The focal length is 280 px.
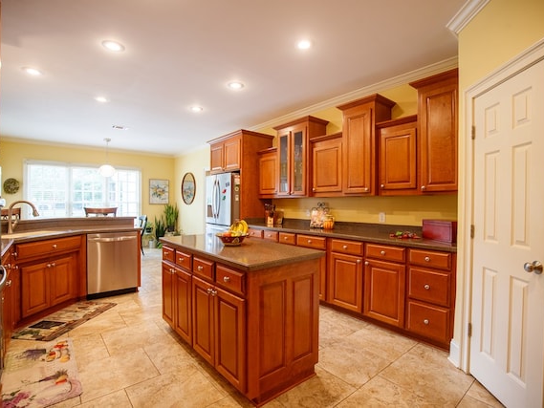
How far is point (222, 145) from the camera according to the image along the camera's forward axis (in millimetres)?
4928

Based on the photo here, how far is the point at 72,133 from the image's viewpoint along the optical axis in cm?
553

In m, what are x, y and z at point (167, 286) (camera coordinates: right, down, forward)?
(-0.98, 0.77, 2.58)

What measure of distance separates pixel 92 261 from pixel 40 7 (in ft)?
8.67

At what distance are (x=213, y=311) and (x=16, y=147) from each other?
672cm

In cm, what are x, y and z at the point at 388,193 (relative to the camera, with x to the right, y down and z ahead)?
(125, -11, 304)

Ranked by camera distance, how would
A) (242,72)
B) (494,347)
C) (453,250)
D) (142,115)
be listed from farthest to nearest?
(142,115) → (242,72) → (453,250) → (494,347)

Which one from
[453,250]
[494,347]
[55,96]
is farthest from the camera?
[55,96]

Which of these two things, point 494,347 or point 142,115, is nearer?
point 494,347

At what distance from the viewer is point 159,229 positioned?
293 inches

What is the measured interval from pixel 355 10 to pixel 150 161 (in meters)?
6.84

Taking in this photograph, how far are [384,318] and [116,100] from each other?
432cm

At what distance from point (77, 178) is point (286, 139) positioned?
548cm

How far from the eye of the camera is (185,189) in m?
7.47

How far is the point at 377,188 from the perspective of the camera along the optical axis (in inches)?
124

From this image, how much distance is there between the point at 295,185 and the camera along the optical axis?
4020 millimetres

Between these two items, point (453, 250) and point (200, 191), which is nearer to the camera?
point (453, 250)

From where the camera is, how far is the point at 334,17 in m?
2.15

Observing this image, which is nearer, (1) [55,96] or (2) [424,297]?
(2) [424,297]

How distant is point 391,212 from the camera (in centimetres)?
330

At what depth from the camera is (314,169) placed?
3.81m

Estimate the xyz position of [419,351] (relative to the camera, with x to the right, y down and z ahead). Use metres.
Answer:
(1.25, 1.26, 2.41)

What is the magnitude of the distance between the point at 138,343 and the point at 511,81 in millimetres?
3362
